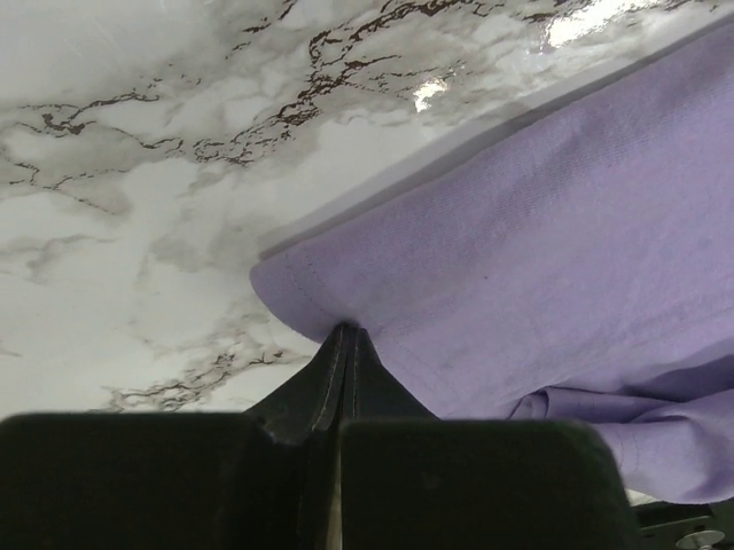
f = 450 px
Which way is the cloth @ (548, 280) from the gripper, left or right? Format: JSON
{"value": "right"}

